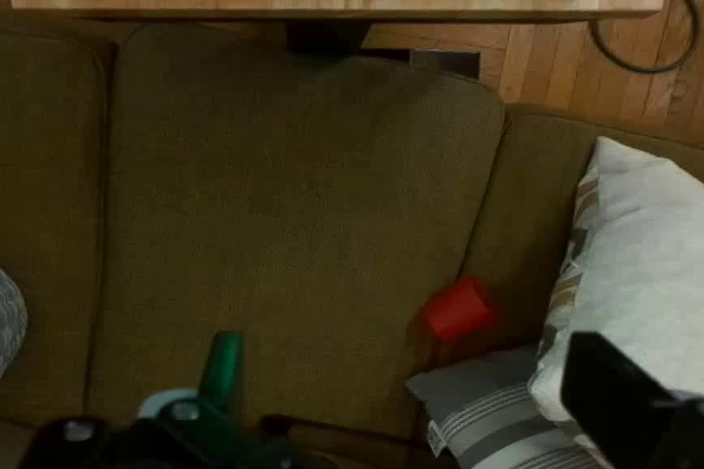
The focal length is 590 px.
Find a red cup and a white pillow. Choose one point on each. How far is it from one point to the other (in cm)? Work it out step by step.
Red cup: at (460, 310), depth ≈ 83.2 cm
White pillow: at (679, 281), depth ≈ 67.5 cm
Offset across the image ≈ 20.7 cm
Depth offset = 83.2 − 67.5 = 15.7 cm
Straight-line distance = √(offset across the image² + depth offset²) = √(20.7² + 15.7²) = 26.0 cm
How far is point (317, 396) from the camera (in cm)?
91.3
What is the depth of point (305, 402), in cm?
91.6
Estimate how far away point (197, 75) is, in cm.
81.7
